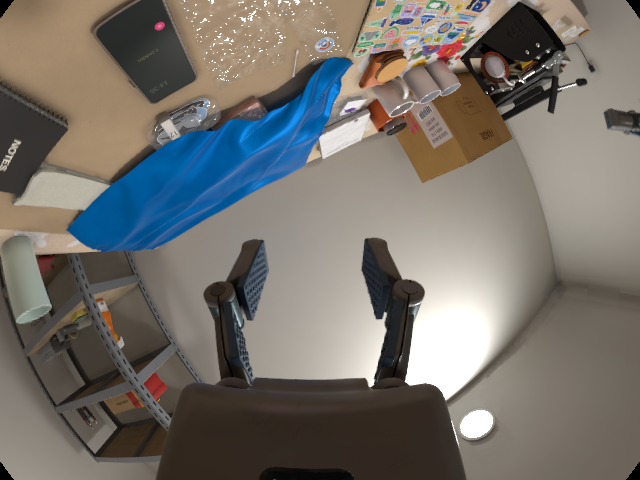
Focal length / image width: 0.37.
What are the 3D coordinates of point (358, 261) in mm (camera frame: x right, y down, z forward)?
(174, 97, 1049)

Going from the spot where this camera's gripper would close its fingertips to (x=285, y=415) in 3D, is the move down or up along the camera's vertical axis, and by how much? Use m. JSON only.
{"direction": "down", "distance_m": 0.025}

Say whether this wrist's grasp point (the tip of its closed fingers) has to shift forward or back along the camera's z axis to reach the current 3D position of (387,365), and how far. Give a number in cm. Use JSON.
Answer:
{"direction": "back", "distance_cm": 6.3}

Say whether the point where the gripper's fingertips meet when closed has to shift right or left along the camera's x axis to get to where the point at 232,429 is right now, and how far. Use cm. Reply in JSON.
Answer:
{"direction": "left", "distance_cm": 1.6}

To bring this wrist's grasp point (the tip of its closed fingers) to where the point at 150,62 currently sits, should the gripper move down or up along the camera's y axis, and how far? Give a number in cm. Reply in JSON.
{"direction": "up", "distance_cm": 21.8}

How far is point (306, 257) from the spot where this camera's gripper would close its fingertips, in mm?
888

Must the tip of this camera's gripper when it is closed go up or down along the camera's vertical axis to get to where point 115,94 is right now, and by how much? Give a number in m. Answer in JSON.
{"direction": "up", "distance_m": 0.197}

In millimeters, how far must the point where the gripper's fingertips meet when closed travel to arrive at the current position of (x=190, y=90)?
328

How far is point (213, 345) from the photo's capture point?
959 mm

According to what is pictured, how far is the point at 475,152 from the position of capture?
0.604 m

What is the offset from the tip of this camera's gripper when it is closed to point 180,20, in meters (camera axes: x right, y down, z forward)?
(-0.147, -0.252, 0.004)

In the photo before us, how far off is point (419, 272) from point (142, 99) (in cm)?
119.8

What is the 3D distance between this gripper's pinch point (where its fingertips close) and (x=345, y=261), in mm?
917

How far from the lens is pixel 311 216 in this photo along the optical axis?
1.024 m

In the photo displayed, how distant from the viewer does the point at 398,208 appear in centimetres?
107.7

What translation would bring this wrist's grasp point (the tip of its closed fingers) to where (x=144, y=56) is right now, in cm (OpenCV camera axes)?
(-19.0, -21.8, 1.3)

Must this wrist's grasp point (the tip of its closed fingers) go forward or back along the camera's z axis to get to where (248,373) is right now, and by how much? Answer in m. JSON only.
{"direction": "back", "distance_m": 0.058}

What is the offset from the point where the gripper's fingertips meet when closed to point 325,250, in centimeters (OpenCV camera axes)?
(2.7, 3.1, 89.5)

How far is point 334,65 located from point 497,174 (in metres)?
1.394

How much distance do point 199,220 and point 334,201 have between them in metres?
0.582
